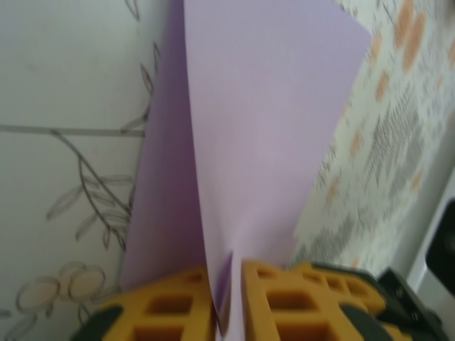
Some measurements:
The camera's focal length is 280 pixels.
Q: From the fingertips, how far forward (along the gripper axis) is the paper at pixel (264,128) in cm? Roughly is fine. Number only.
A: 3
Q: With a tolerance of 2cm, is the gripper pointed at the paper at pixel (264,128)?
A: No
